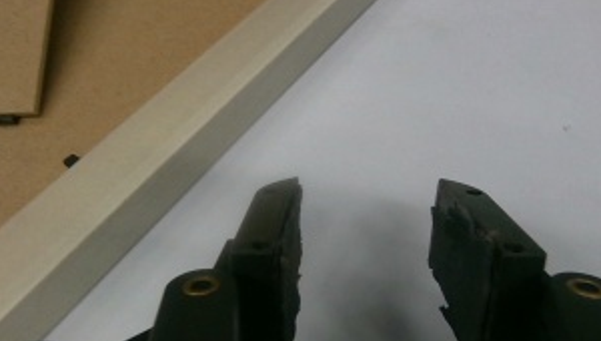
Operator: distance camera the spot at column 367, row 173
Robot: approx. 14.7 cm
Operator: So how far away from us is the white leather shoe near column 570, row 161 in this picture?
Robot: not in view
Operator: Measure the pale wooden rail near column 151, row 167 to the spot at column 495, row 141, straight line.
Robot: approx. 11.5 cm
Operator: Relative to the camera, is the spot at column 215, row 173 farther off than the spot at column 139, row 297?
Robot: yes
